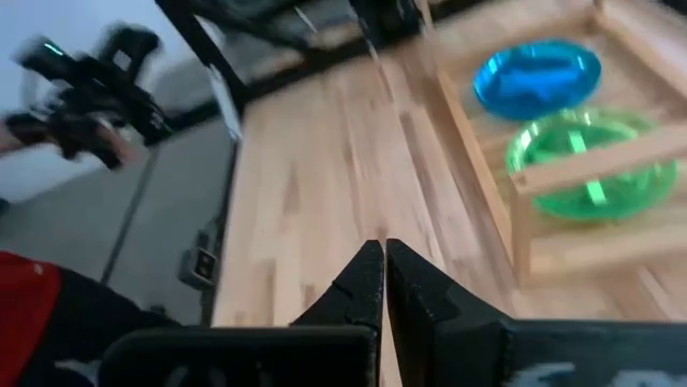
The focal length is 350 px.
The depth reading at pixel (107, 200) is 255.3 cm.
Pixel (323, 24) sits 89.2 cm from the camera.
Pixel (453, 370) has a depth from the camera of 5.2 cm.
